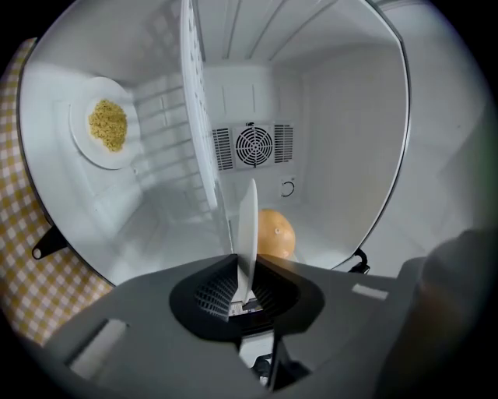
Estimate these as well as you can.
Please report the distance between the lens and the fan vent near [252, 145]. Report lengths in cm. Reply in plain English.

The distance between the lens and the fan vent near [252, 145] is 23 centimeters.

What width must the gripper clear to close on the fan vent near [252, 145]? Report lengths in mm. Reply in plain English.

The physical width of the fan vent near [252, 145] comes out to 77 millimeters.

